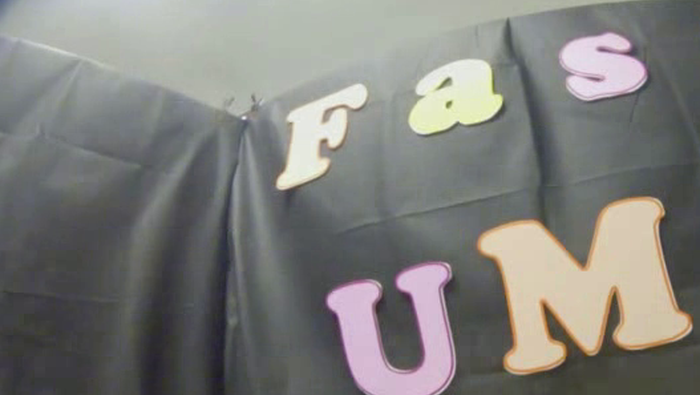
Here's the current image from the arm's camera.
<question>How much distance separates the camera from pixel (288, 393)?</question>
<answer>Roughly 933 mm.</answer>
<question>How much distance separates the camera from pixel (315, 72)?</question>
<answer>Roughly 1387 mm.</answer>
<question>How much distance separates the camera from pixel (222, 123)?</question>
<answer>Roughly 1404 mm.</answer>
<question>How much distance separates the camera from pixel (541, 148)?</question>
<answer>Roughly 827 mm.</answer>
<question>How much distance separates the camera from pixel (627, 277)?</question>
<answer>Roughly 630 mm.</answer>
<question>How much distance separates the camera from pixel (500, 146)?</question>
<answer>Roughly 879 mm.</answer>
